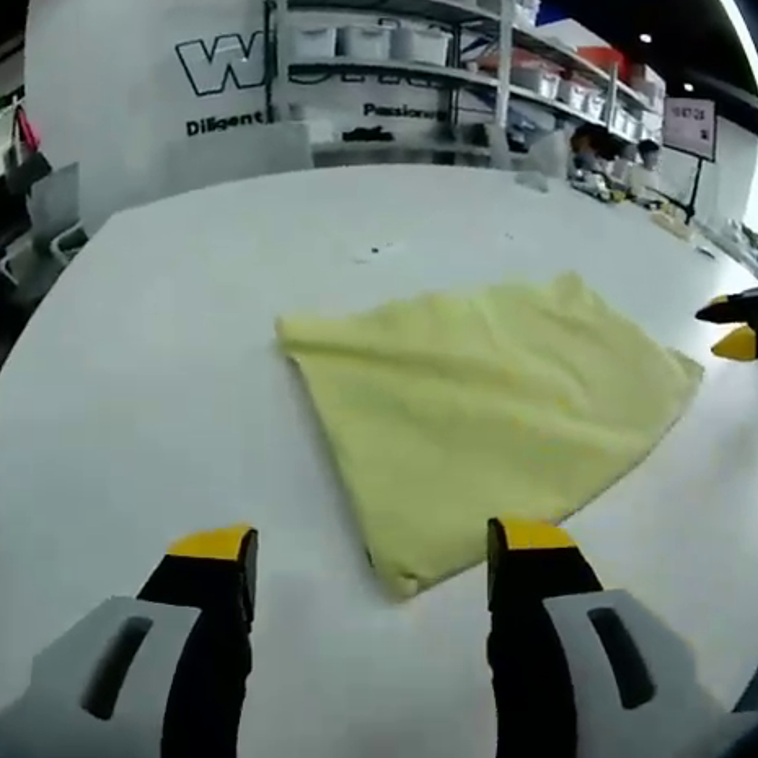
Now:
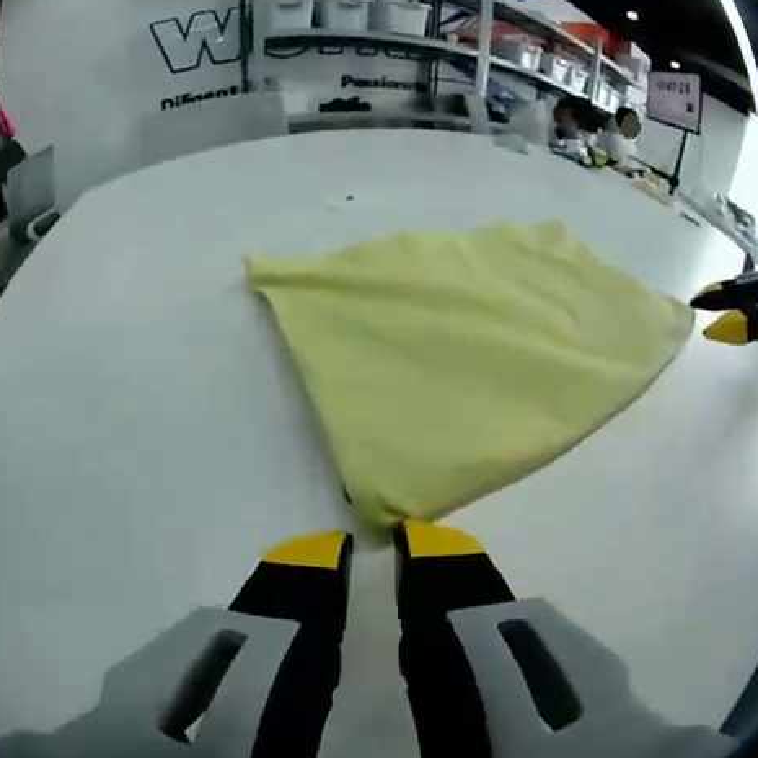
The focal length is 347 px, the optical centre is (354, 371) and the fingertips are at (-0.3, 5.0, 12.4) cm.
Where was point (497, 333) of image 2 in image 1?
[517, 406]
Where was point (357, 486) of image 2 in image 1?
[379, 553]
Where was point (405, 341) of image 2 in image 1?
[430, 419]
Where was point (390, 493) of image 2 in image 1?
[407, 559]
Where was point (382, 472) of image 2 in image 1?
[402, 541]
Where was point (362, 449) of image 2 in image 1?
[384, 520]
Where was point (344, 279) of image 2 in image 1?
[375, 350]
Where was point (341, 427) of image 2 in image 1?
[368, 502]
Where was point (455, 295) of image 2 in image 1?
[480, 367]
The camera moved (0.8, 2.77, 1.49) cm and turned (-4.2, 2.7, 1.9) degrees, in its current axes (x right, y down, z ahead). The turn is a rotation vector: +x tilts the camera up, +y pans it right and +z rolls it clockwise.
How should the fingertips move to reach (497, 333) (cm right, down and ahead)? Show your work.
In image 1: (517, 406)
Lens distortion: too large to triangulate
Depth ≈ 19.6 cm
Right of the camera ≈ 8.7 cm
Down from the camera ≈ -2.3 cm
From the fingertips = (right, down, depth) − fingertips = (8.7, -2.3, 19.6) − (-0.3, 5.0, 12.4) = (9.0, -7.3, 7.2) cm
Would the fingertips close on that exact spot? no
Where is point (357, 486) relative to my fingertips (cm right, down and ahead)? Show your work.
In image 1: (379, 553)
Lens distortion: too large to triangulate
Depth ≈ 13.3 cm
Right of the camera ≈ 0.1 cm
Down from the camera ≈ 4.6 cm
From the fingertips = (right, down, depth) − fingertips = (0.1, 4.6, 13.3) − (-0.3, 5.0, 12.4) = (0.4, -0.4, 0.9) cm
Would the fingertips close on that exact spot? maybe
